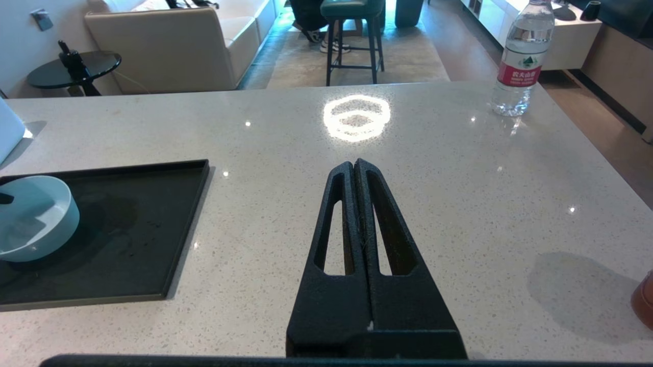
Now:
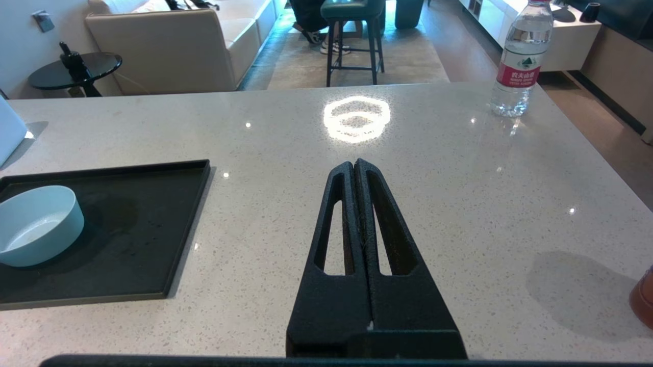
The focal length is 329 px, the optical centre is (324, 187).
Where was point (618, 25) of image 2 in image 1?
[618, 23]
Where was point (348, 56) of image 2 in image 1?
[347, 54]
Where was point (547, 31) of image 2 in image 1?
[548, 30]
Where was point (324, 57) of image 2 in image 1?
[324, 56]
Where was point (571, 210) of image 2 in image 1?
[572, 210]
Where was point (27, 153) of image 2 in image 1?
[25, 153]
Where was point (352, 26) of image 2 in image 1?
[352, 25]
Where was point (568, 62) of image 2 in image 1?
[568, 61]
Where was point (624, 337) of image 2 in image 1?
[626, 339]
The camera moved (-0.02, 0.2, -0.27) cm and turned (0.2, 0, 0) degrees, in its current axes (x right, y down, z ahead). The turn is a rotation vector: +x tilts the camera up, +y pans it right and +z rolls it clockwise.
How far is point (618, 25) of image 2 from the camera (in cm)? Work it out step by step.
In image 1: (618, 23)
Lens distortion: too large to triangulate
Estimated depth ≈ 200.8 cm
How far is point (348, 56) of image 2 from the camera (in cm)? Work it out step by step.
In image 1: (347, 54)
Lens distortion: small
Without the rotation = (347, 54) rotated by (-0.2, 0, 0) degrees = (347, 55)
Disparity in x = 347 − 348 = -1 px, too small to triangulate
Estimated depth ≈ 270.1 cm
